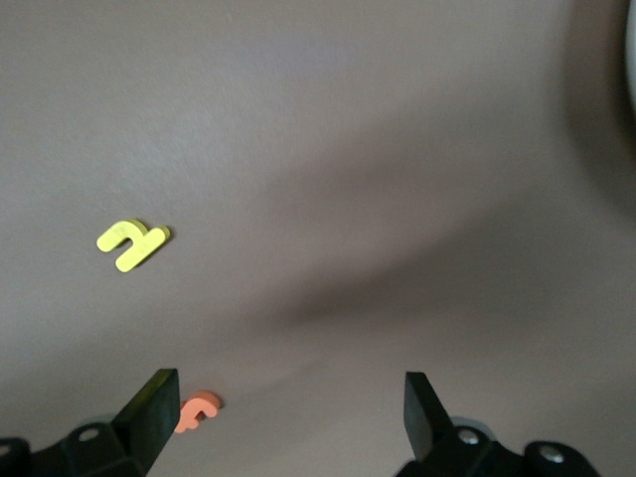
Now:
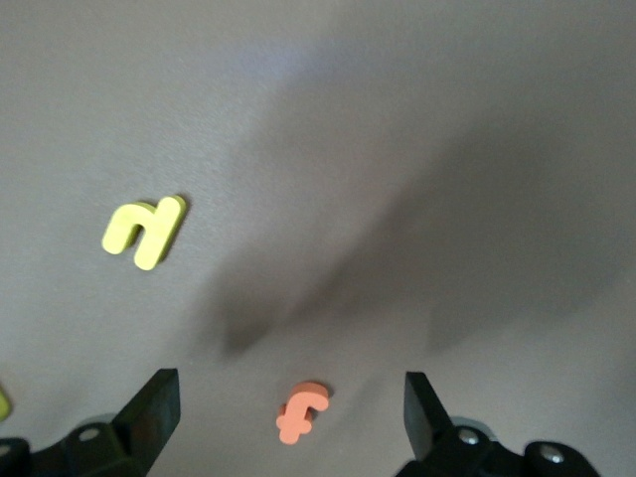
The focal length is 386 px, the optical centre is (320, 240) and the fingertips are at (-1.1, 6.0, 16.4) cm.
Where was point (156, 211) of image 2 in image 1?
[146, 234]
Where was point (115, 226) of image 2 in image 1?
[111, 232]
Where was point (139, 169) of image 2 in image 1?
[145, 197]
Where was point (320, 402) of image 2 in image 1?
[210, 410]
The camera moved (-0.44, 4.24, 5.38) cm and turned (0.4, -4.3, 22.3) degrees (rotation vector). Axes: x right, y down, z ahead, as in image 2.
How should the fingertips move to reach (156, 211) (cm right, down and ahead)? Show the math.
In image 1: (146, 234)
Lens distortion: small
Without the rotation = (146, 234) rotated by (-0.4, 4.3, -22.3) degrees = (190, 296)
Disparity in y = 296 - 211 = 85 px
Pixels from centre = 296 - 240 = 56 px
Depth = (focal length * move down - pixels from centre * move ahead) / disparity = (386 * 4.24 - 56 * 5.38) / 85 = (1636.64 - 301.28) / 85 = 1335.36 / 85 = 15.7 cm
Right of the camera = (x - centre x) * depth / focal length = (156 - 320) * 15.7 / 386 = -6.7 cm
Down from the camera = (y - centre y) * depth / focal length = (211 - 240) * 15.7 / 386 = -1.2 cm
From the fingertips = (right, down, depth) - fingertips = (-6.7, -1.2, 15.7) - (-1.1, 6.0, 16.4) = (-5.6, -7.2, -0.7) cm
Between the fingers? no
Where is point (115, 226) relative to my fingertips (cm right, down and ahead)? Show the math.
In image 1: (111, 232)
Lens distortion: small
Without the rotation = (111, 232) rotated by (-0.4, 4.3, -22.3) degrees = (159, 307)
Disparity in y = 307 - 226 = 81 px
Pixels from centre = 307 - 240 = 67 px
Depth = (focal length * move down - pixels from centre * move ahead) / disparity = (386 * 4.24 - 67 * 5.38) / 81 = (1636.64 - 360.46) / 81 = 1276.18 / 81 = 15.8 cm
Right of the camera = (x - centre x) * depth / focal length = (115 - 320) * 15.8 / 386 = -8.4 cm
Down from the camera = (y - centre y) * depth / focal length = (226 - 240) * 15.8 / 386 = -0.6 cm
From the fingertips = (right, down, depth) - fingertips = (-8.4, -0.6, 15.8) - (-1.1, 6.0, 16.4) = (-7.3, -6.6, -0.6) cm
Between the fingers? no
